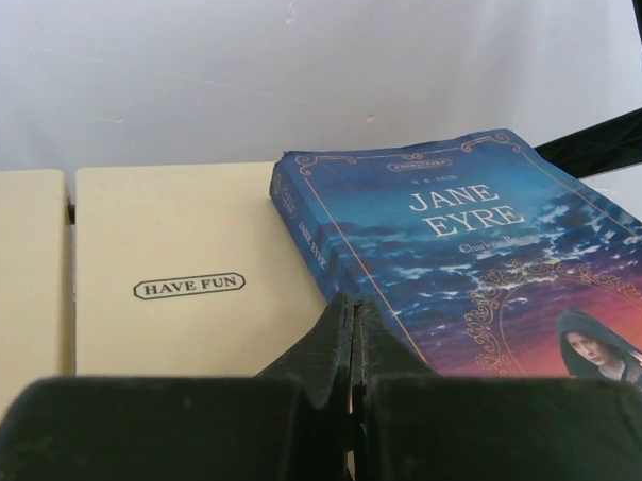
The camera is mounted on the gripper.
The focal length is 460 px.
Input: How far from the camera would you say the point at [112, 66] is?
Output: 13.7 in
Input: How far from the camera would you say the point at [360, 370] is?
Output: 3.3 in
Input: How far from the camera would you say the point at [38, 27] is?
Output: 13.3 in
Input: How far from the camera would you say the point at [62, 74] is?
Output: 14.0 in
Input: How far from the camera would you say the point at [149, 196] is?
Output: 8.9 in
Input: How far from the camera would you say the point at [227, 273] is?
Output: 7.6 in
